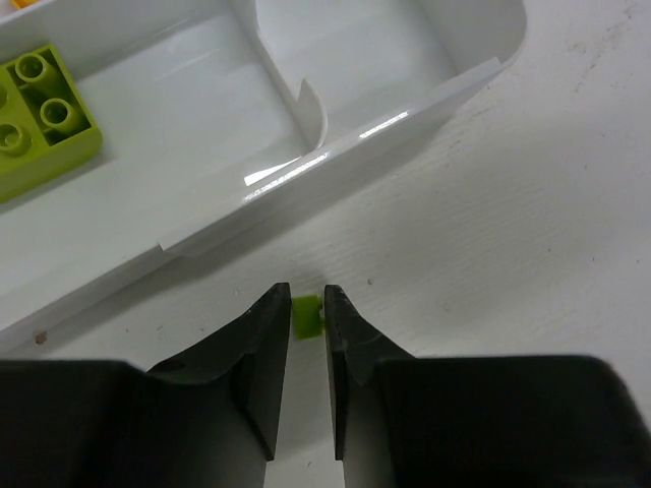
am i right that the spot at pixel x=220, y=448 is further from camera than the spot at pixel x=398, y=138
Nope.
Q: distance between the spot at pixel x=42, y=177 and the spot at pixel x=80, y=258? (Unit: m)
0.031m.
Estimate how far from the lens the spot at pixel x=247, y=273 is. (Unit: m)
0.154m.
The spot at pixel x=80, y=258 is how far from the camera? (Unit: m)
0.145m.
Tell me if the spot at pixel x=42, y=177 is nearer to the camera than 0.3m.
Yep.
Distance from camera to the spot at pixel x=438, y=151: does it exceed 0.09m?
Yep.
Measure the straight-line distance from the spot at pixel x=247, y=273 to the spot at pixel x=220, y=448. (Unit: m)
0.096m.
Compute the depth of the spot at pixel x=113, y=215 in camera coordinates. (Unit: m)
0.146m.
